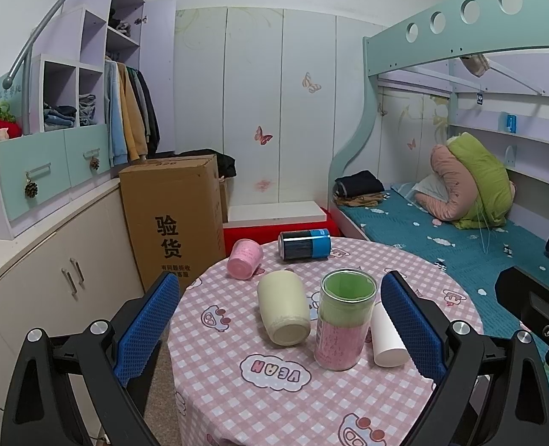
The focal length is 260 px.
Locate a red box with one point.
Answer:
(275, 230)

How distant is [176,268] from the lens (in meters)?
1.241

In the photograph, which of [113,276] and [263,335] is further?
[113,276]

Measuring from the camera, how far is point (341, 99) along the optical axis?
1.699 meters

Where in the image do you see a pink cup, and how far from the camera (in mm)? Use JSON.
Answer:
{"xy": [244, 258], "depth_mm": 516}

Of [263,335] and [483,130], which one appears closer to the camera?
[263,335]

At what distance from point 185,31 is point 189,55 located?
0.657 feet

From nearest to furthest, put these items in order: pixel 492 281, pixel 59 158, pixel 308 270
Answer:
pixel 308 270 → pixel 59 158 → pixel 492 281

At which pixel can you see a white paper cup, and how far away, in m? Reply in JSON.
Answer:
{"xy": [387, 341], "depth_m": 0.297}

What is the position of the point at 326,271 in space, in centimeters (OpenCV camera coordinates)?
(11.1, 10.6, 55.4)

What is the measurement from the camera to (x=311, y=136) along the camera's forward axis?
1788mm

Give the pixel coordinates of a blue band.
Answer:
(320, 244)

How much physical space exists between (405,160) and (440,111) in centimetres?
59.5

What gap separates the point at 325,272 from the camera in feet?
1.805

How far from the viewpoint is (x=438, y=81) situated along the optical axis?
163.5cm

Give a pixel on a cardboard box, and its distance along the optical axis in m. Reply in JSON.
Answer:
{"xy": [173, 219], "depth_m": 1.140}

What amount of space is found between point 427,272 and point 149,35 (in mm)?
1967

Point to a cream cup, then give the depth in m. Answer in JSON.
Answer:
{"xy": [283, 313], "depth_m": 0.347}

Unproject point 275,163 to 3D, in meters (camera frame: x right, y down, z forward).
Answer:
(0.010, -0.425, 1.833)

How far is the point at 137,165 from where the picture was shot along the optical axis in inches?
44.81

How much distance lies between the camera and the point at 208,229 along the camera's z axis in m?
1.183

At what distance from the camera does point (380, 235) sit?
130.5 centimetres

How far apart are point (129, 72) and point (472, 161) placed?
2171 mm
